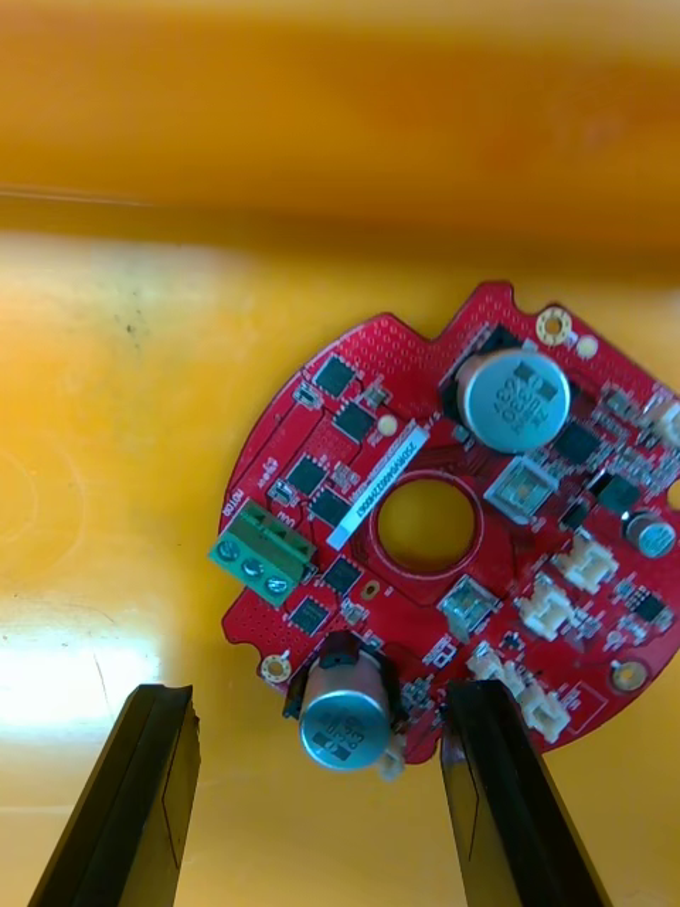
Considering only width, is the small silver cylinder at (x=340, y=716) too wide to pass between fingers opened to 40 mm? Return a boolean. False
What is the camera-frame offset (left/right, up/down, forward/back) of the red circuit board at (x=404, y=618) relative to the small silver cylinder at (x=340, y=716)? Right 13 mm / up 14 mm / forward 11 mm.
